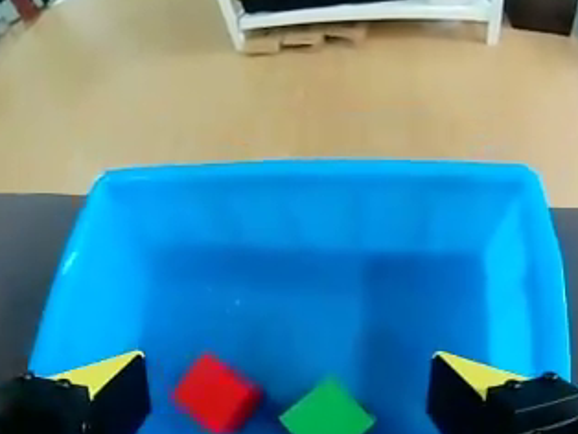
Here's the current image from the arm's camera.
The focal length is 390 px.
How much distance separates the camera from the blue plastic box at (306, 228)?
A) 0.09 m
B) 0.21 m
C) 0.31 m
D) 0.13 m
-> B) 0.21 m
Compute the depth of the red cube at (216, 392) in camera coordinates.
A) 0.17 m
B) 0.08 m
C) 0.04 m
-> A) 0.17 m
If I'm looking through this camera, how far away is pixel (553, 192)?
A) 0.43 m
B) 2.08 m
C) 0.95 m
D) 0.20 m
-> C) 0.95 m
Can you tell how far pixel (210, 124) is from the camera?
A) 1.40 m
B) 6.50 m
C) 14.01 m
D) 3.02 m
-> A) 1.40 m
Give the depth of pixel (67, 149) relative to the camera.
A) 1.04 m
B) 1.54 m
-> B) 1.54 m
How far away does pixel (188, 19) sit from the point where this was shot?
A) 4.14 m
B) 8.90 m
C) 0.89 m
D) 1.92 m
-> D) 1.92 m
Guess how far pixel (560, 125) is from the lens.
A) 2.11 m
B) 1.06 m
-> B) 1.06 m
